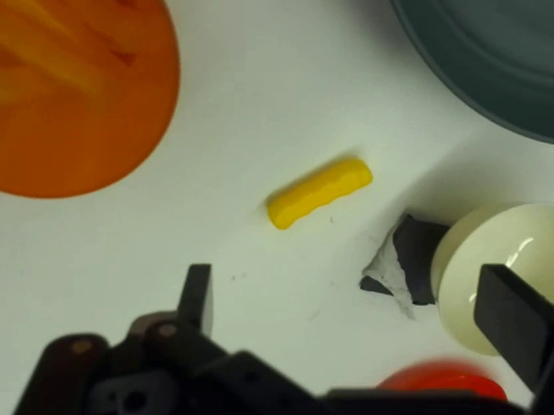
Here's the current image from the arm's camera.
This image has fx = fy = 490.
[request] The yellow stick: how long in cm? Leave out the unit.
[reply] 5
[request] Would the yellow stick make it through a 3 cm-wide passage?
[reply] Yes
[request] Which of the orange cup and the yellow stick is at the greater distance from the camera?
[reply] yellow stick
